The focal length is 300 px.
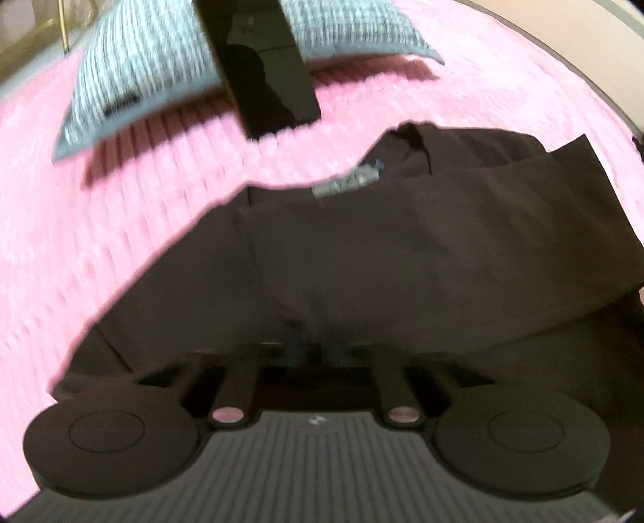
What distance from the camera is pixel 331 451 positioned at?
5.2 cm

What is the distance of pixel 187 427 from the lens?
0.181 feet

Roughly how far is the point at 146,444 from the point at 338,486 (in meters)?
0.040

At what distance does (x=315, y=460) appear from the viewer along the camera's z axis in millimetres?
50

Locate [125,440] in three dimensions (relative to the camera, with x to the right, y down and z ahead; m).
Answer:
(-0.042, 0.037, 0.046)

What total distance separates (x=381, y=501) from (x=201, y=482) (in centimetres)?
3.2

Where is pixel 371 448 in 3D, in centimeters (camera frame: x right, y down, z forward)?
(1.0, 3.7, 5.3)

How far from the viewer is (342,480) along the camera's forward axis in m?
0.045

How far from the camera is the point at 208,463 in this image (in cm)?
4.6

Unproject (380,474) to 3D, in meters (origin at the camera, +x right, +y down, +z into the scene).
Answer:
(0.011, 0.038, 0.045)

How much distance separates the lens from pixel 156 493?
35 millimetres

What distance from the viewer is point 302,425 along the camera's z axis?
6.0 centimetres

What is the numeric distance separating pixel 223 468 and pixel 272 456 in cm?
1.0

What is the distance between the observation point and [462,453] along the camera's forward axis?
47 mm

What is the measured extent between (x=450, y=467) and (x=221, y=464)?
0.044m

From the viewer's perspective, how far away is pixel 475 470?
0.042 m

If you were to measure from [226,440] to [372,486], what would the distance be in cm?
3.1
